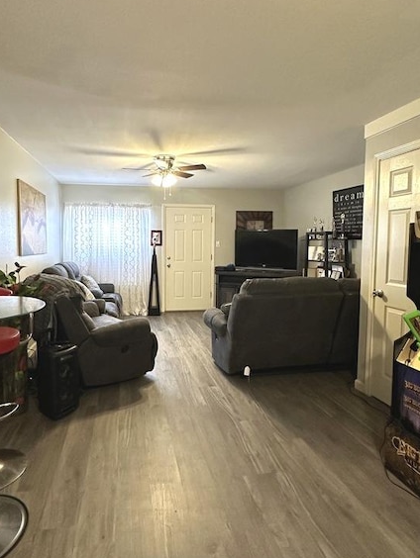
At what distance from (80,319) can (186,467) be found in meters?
1.46

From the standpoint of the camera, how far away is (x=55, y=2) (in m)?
1.33

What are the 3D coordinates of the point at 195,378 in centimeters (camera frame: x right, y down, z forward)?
(-18, 100, 337)

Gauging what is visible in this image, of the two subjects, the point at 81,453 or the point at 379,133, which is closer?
the point at 81,453

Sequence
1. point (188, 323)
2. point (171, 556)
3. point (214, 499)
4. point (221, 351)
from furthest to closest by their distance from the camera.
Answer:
point (188, 323) → point (221, 351) → point (214, 499) → point (171, 556)

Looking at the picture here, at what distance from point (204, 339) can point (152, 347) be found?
1581 mm

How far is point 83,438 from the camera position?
224cm

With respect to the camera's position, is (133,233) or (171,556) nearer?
(171,556)

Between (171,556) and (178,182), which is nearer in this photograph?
(171,556)

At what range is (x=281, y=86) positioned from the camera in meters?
2.25

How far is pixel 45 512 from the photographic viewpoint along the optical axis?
1.61 meters

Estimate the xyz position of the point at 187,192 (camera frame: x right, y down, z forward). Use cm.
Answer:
(-49, -172, 628)

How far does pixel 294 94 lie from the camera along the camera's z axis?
2.38m

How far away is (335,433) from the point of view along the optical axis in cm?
251

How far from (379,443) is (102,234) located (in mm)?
5110

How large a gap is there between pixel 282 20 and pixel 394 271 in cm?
210

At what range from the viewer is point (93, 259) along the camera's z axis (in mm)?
5909

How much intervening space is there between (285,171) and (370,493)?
4206 millimetres

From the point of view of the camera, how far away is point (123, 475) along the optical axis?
1.93 metres

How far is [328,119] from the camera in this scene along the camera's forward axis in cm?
291

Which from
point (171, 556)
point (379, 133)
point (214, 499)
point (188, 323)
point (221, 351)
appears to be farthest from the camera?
point (188, 323)

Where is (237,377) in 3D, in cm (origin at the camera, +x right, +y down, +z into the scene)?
(24, 99, 342)

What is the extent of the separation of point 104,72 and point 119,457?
2446 mm
